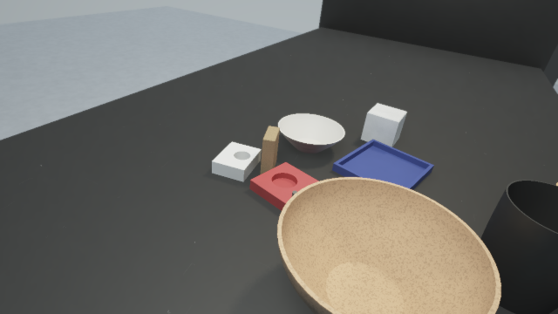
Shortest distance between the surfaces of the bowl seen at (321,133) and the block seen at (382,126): 4.9 centimetres
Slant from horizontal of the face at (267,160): 90°
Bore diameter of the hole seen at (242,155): 2.4 centimetres
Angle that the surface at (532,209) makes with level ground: 89°
